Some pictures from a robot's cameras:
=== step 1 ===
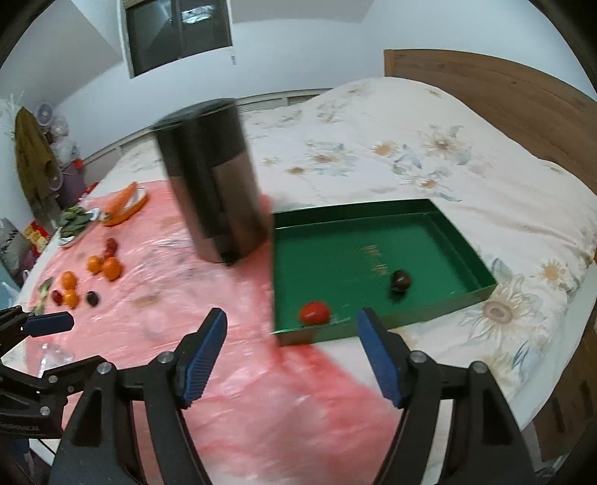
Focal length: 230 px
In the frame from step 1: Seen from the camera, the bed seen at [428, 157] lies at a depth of fifty-two centimetres.
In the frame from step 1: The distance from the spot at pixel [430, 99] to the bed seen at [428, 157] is thirty-five centimetres.
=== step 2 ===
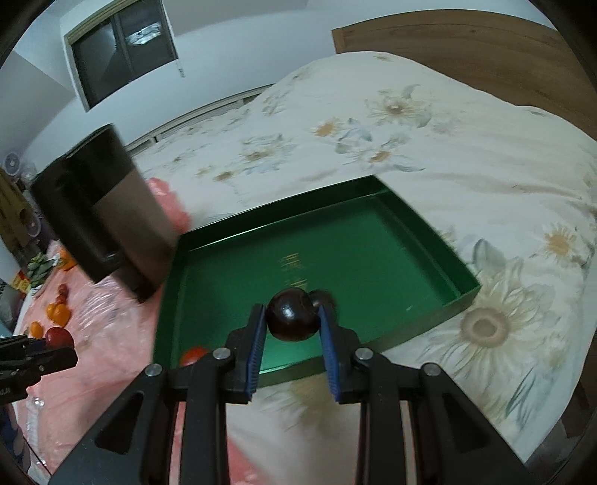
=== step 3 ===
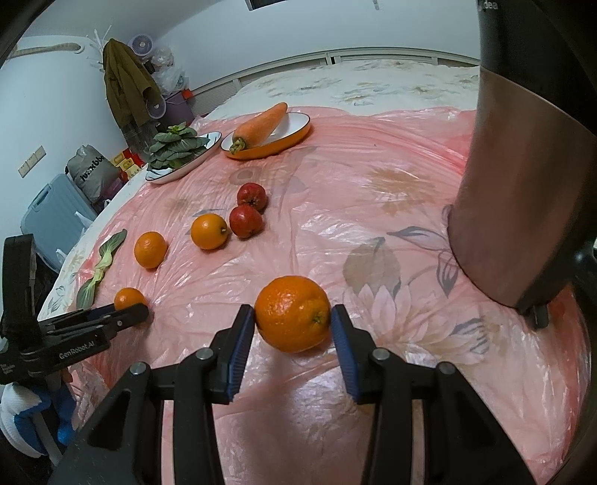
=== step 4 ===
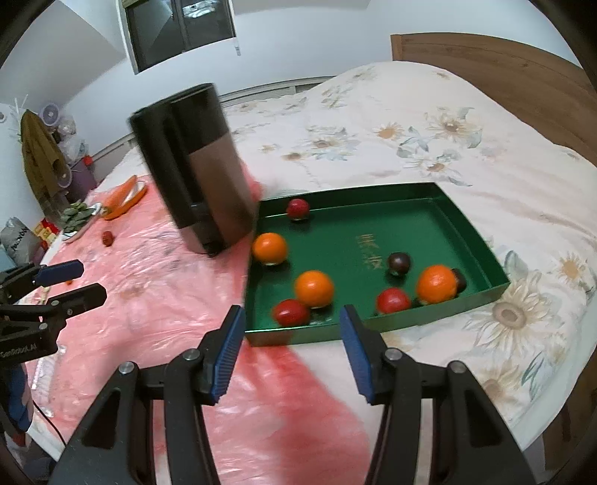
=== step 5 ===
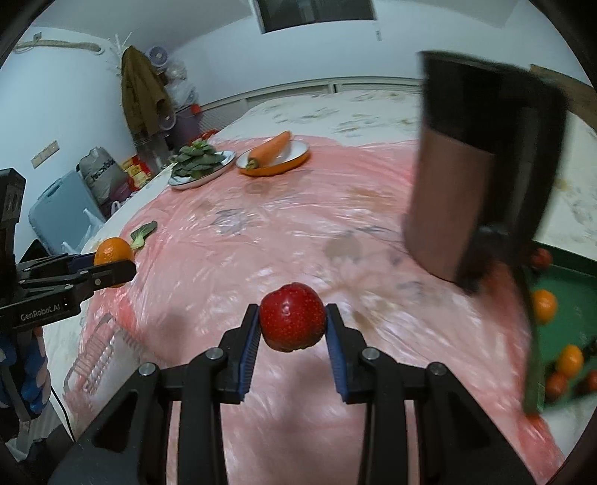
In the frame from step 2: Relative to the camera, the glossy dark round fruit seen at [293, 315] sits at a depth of eleven centimetres.
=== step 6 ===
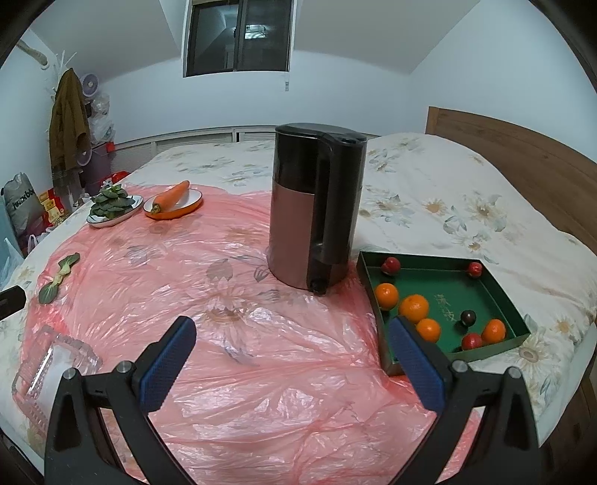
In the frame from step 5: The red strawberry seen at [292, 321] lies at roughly ten centimetres from the camera.
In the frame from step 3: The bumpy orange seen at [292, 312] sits eleven centimetres from the camera.
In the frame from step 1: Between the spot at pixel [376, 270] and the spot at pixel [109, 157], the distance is two hundred forty-six centimetres.
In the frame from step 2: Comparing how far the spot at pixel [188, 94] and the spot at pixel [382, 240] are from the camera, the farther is the spot at pixel [188, 94].
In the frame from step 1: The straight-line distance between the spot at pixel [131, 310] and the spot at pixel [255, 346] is twenty-one centimetres.
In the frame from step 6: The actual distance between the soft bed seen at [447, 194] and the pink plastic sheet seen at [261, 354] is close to seventy-six centimetres.
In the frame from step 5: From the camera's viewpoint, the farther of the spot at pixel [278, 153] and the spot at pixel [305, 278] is the spot at pixel [278, 153].
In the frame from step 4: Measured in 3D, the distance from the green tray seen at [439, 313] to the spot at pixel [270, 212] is twenty-eight centimetres.
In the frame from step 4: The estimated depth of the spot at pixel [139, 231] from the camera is forty centimetres.
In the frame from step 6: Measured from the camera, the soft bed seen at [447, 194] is sixty-four centimetres away.
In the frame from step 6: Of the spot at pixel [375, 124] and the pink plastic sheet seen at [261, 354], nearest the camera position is the pink plastic sheet seen at [261, 354].
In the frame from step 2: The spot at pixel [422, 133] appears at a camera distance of thirty-nine centimetres.
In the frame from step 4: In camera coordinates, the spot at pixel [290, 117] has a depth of eighty centimetres.
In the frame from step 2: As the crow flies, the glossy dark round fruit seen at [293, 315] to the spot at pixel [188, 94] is two hundred four centimetres.
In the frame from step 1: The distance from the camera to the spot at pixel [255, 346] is twenty-three centimetres.
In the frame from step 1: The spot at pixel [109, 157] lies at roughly one hundred fifty-seven centimetres from the camera.
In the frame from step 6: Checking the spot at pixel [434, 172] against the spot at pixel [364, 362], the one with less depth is the spot at pixel [364, 362].
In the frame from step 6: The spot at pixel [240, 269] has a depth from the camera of thirty-seven centimetres.
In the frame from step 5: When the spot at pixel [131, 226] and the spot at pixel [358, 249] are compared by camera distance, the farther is the spot at pixel [131, 226].
